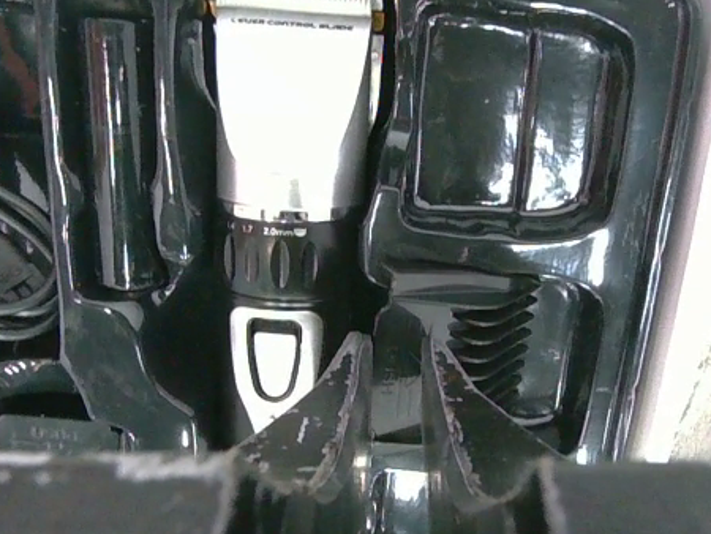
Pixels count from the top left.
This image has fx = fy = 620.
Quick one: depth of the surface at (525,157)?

The camera is 14.5 centimeters from the surface at (525,157).

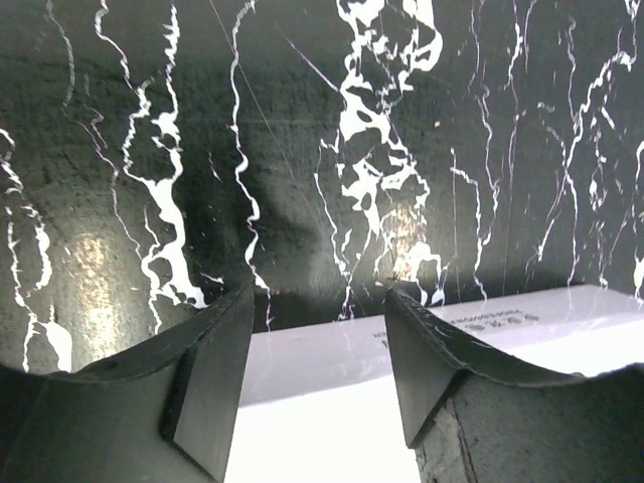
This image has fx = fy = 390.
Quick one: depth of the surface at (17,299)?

The camera is 16.4 centimeters from the surface at (17,299).

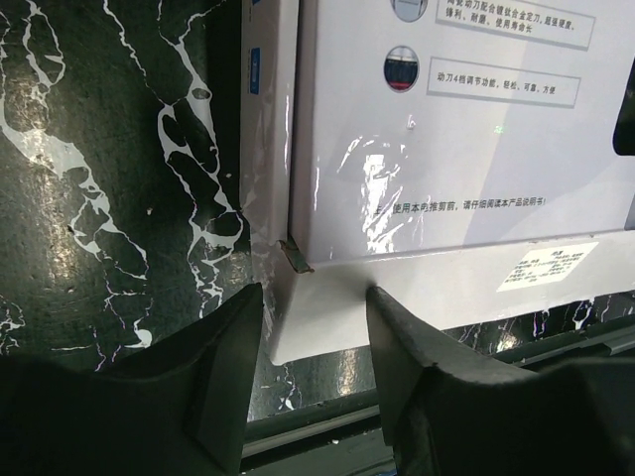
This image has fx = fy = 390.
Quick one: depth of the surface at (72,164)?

The camera is 15.6 centimeters from the surface at (72,164).

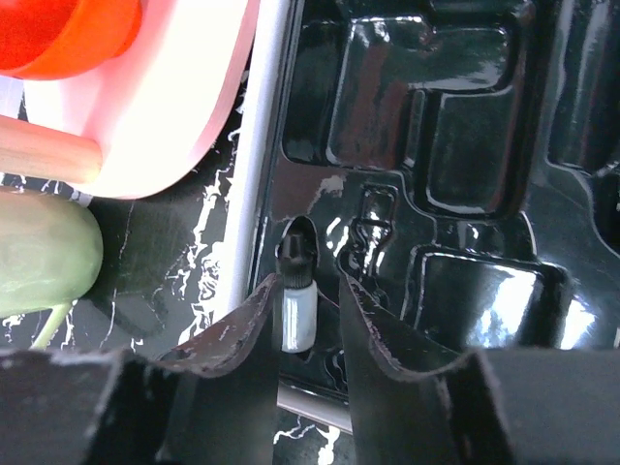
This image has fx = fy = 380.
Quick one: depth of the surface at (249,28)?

The camera is 21.5 centimeters from the surface at (249,28).

